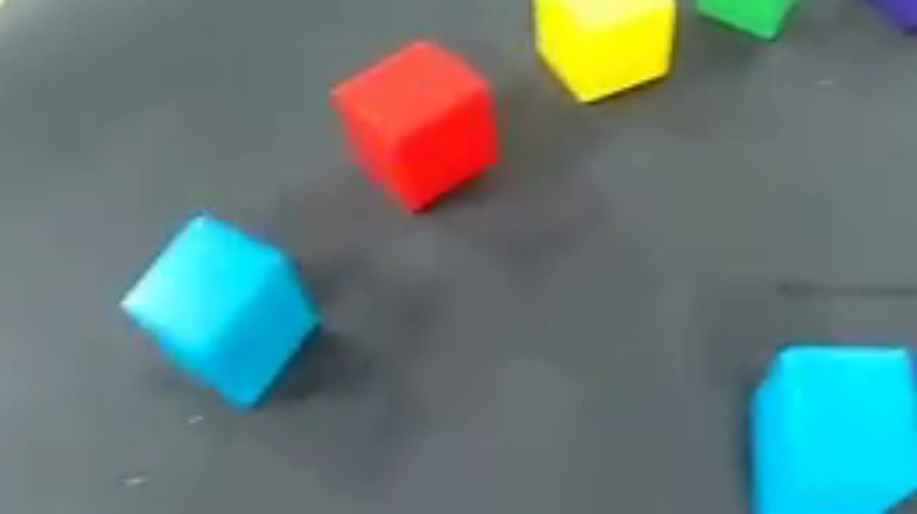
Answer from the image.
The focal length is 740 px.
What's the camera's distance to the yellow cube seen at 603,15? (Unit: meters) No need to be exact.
Around 0.20 metres.

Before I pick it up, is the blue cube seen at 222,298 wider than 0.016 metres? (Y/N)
Y.

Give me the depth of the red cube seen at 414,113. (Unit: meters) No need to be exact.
Around 0.19 metres.

